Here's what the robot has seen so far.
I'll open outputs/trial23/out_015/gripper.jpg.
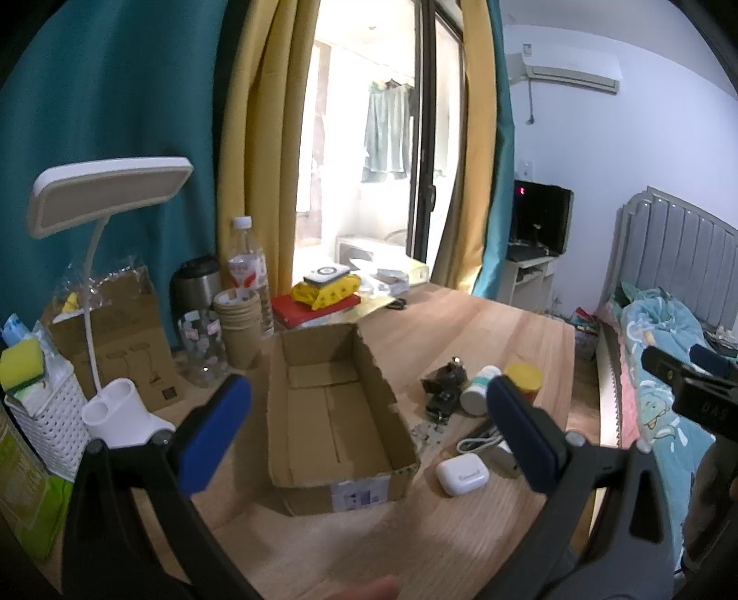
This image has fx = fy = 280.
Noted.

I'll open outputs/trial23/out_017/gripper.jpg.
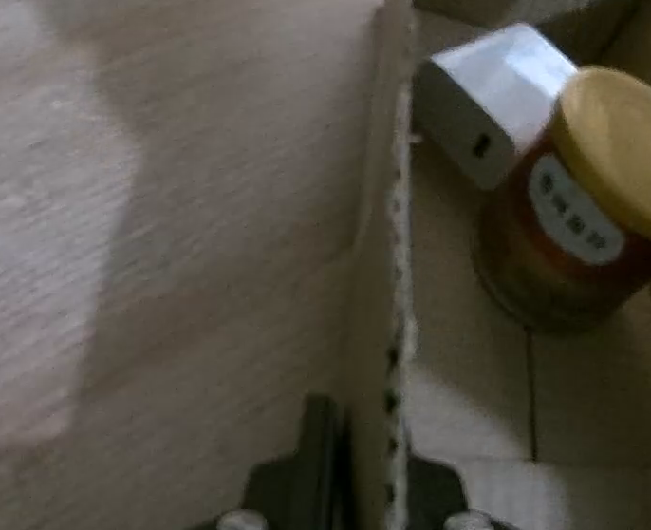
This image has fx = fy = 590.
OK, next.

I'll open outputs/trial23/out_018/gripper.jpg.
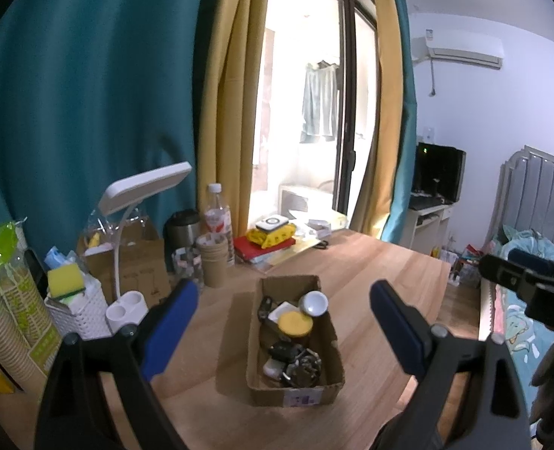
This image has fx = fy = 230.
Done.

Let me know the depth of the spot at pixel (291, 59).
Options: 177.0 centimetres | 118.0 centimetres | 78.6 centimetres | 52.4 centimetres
177.0 centimetres
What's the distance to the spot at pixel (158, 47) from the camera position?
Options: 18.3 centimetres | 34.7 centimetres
34.7 centimetres
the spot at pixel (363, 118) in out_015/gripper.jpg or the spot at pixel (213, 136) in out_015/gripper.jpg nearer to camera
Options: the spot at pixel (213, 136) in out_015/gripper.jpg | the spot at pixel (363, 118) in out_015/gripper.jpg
the spot at pixel (213, 136) in out_015/gripper.jpg
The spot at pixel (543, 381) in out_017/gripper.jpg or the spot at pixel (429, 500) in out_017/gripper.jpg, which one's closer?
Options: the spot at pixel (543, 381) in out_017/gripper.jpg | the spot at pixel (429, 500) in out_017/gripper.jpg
the spot at pixel (429, 500) in out_017/gripper.jpg
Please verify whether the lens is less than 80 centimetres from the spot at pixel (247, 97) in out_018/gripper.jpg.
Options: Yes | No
Yes
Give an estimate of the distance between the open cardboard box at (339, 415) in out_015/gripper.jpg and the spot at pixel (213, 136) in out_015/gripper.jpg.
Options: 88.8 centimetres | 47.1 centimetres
47.1 centimetres
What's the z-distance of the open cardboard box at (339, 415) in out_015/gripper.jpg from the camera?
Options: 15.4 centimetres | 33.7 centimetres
33.7 centimetres
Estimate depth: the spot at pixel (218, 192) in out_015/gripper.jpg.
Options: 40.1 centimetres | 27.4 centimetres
40.1 centimetres
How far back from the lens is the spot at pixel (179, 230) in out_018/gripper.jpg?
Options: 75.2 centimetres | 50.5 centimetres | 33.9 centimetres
50.5 centimetres
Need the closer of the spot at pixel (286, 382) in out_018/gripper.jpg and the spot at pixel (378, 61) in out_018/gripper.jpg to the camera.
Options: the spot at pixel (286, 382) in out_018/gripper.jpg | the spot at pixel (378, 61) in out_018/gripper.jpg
the spot at pixel (286, 382) in out_018/gripper.jpg
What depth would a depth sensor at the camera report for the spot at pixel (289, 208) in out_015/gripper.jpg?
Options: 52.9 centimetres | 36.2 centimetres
52.9 centimetres
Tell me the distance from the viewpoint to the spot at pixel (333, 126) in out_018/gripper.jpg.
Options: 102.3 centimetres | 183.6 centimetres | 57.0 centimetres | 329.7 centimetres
183.6 centimetres
